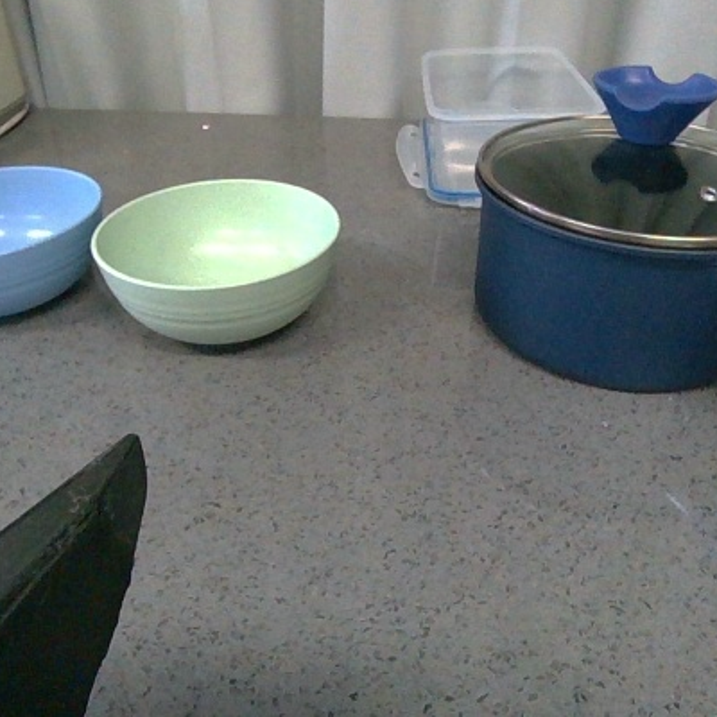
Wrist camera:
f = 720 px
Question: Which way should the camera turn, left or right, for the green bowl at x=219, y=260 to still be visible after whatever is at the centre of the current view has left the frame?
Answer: left

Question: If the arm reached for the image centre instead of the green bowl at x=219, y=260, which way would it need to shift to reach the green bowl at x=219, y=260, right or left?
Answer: left

